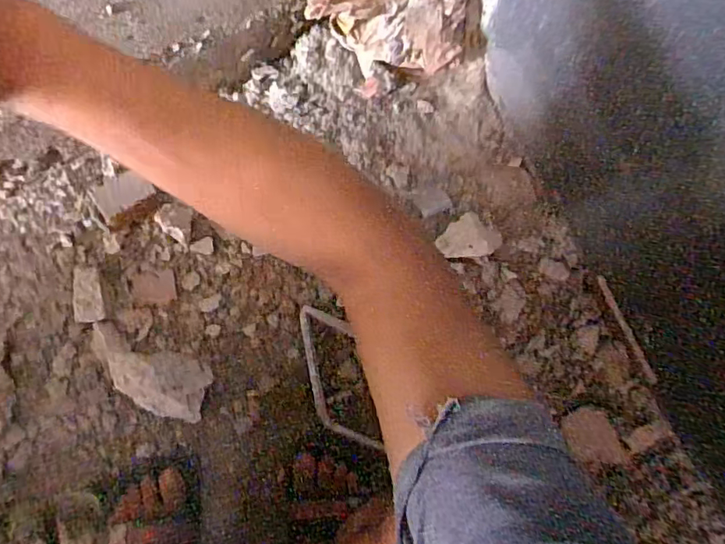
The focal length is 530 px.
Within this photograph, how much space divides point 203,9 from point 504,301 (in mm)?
478

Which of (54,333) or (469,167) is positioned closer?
(54,333)

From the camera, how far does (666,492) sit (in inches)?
26.21

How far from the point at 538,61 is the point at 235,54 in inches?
13.51

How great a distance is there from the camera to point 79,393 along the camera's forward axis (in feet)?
2.060

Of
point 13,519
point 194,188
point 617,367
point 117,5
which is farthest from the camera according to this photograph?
point 617,367

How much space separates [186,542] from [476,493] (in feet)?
1.644

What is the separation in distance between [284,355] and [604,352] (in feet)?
1.357

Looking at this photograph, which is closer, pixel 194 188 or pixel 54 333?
pixel 194 188

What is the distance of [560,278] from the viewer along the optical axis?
0.689 m

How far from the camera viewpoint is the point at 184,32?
1.669ft

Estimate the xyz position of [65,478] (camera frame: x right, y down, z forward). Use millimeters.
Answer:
(-343, 239, 606)

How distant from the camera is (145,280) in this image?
65.2 centimetres

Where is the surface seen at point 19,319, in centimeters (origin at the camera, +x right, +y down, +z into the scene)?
(-40.6, 5.6, 62.1)

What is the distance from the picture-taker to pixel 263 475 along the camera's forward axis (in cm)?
64.5

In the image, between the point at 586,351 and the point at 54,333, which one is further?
the point at 586,351

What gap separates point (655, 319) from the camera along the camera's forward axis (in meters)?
0.629

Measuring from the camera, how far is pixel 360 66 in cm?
65.9

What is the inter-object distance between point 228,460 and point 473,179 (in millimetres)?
480

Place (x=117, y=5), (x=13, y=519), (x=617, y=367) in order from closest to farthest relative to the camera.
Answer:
1. (x=117, y=5)
2. (x=13, y=519)
3. (x=617, y=367)

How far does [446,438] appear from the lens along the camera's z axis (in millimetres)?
256

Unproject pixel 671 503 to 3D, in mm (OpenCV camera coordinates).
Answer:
(390, 291, 663)

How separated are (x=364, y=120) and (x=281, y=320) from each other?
282 mm
